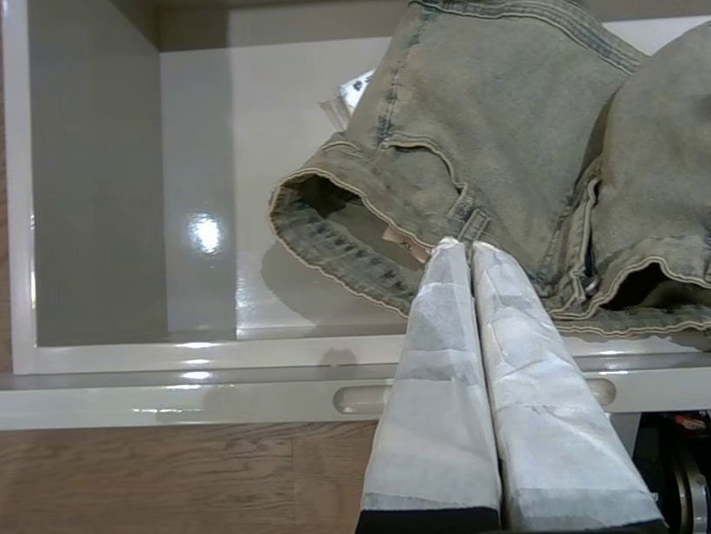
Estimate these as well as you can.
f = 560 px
Find the depth of the surface at (582,102).
=> ~14.8 in.
depth from camera for the surface at (295,199)
=> ~12.4 in.
Guess how far the surface at (592,10) is from the lens.
=> ~16.5 in.
Taking 30 in as the threshold, is the surface at (415,48) beyond it from the camera?
=> No.
Is the surface at (242,201) in front of the surface at (678,134), as seen from the camera?
=> No.
How far is the surface at (582,102) located from the surface at (295,199)?
=> ~8.4 in.
